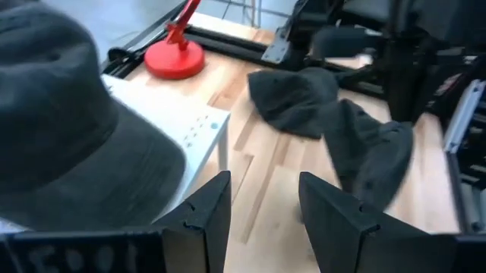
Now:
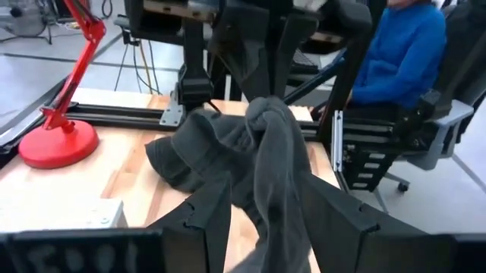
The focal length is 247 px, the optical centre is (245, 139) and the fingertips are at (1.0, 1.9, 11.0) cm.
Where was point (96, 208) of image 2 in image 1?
[208, 114]
